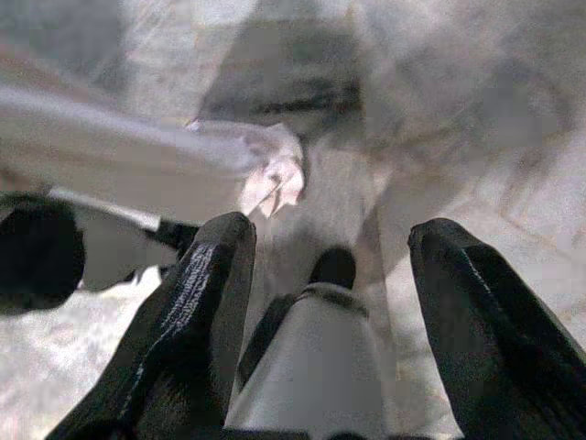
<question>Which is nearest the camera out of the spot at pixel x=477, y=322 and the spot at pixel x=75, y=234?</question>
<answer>The spot at pixel x=477, y=322.</answer>
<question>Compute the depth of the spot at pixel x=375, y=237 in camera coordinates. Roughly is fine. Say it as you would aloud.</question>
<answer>Six hundred nineteen millimetres.</answer>
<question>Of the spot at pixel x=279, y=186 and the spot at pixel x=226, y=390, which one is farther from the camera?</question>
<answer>The spot at pixel x=279, y=186.</answer>
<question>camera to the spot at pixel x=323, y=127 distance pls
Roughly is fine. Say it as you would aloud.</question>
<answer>Six hundred twenty-two millimetres.</answer>
